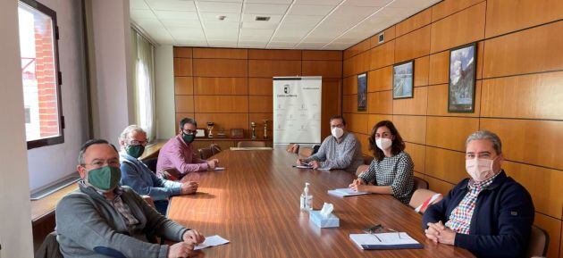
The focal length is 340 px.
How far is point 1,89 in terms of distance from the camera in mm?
1716

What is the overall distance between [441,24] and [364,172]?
106 inches

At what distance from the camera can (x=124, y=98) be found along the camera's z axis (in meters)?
4.08

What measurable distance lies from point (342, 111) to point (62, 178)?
6539 millimetres

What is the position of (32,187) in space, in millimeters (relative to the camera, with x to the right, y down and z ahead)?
(-2137, 499, 2879)

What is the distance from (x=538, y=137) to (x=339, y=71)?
570 cm

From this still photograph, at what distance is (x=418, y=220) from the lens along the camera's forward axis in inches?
84.0

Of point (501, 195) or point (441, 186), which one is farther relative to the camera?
point (441, 186)

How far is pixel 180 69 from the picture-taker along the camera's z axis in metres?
8.04

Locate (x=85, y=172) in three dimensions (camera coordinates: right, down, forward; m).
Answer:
(-1.04, 0.23, 1.78)

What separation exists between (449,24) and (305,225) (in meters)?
3.77

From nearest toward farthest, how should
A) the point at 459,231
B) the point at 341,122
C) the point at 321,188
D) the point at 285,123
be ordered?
the point at 459,231 → the point at 321,188 → the point at 341,122 → the point at 285,123

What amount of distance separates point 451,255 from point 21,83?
2469mm

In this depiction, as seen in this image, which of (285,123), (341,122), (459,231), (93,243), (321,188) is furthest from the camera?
(285,123)

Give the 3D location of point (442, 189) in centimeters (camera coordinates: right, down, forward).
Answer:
(224, 84, 466)

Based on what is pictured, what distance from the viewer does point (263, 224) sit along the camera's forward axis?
2.03 meters

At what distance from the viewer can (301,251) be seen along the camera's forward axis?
65.6 inches

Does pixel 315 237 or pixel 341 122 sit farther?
pixel 341 122

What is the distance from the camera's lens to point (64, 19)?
3408 mm

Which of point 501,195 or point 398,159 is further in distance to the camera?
point 398,159

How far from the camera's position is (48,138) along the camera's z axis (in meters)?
3.07

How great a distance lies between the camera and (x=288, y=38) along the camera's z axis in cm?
711

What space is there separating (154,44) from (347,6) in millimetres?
4712
